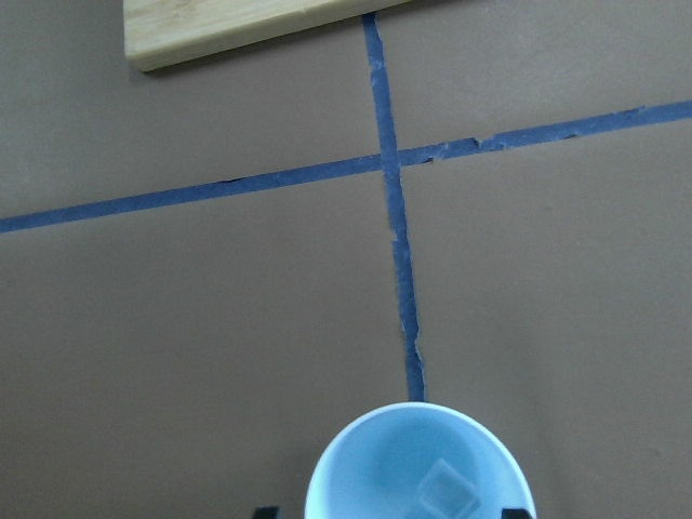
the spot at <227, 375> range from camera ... 28 centimeters
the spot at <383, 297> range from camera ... 27 centimeters
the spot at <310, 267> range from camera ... 28 centimeters
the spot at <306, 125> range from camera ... 30 centimeters
